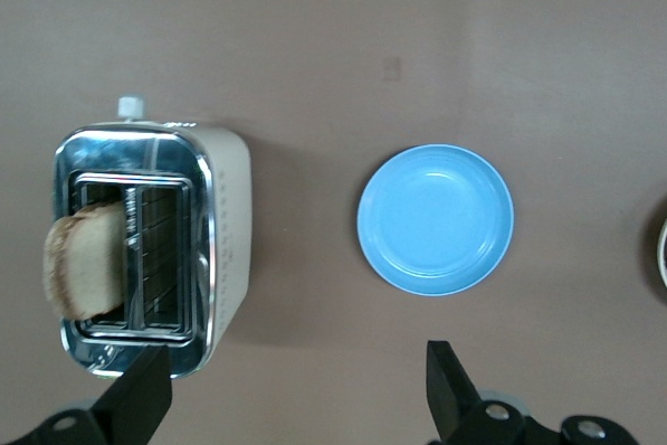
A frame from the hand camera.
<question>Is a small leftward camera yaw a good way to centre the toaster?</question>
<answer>yes</answer>
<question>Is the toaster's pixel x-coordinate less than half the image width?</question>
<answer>yes</answer>
